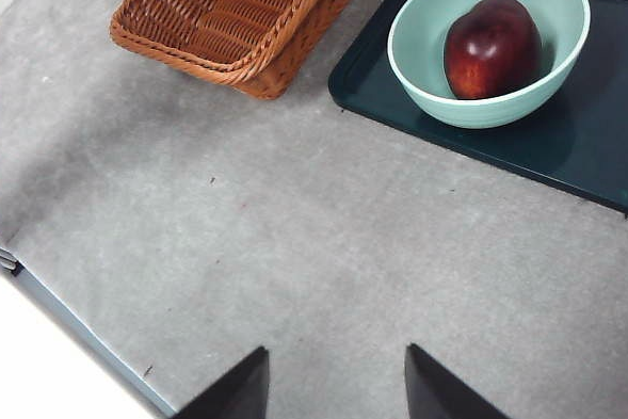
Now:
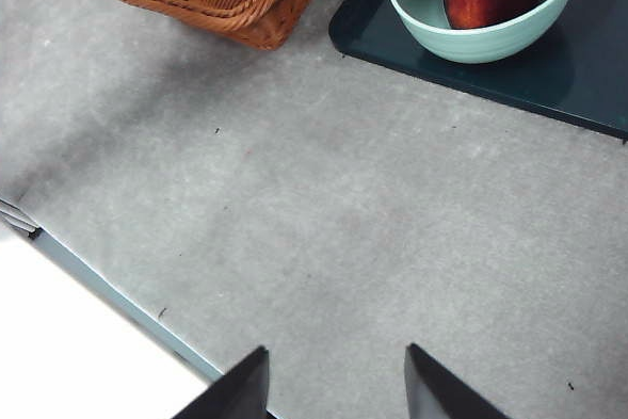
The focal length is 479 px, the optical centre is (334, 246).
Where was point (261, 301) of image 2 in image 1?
hidden
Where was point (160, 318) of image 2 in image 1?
[146, 376]
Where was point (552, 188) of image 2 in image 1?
[552, 260]
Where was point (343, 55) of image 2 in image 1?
[342, 110]
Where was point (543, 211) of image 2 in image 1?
[542, 285]
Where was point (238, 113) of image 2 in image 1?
[234, 163]
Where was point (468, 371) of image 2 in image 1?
out of view
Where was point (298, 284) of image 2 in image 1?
[289, 348]
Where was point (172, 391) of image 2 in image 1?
out of view
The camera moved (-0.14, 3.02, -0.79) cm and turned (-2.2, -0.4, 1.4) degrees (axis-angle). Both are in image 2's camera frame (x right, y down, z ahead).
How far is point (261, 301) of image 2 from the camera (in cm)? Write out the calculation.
Match in image 1: hidden, so can't triangulate
Estimated depth ≈ 33.4 cm
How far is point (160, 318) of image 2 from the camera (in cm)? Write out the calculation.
Match in image 1: (146, 376)
Lens distortion: small
Without the rotation = (146, 376) rotated by (2.2, 0.4, -1.4) degrees = (155, 361)
Parallax in y = 361 - 318 = 43 px
Pixels from centre = 361 - 246 = 115 px
Depth = (focal length * move down - pixels from centre * move ahead) / parallax = (479 * 3.02 - 115 * (-0.79)) / 43 = (1446.58 - (-90.85)) / 43 = 1537.43 / 43 = 35.8 cm
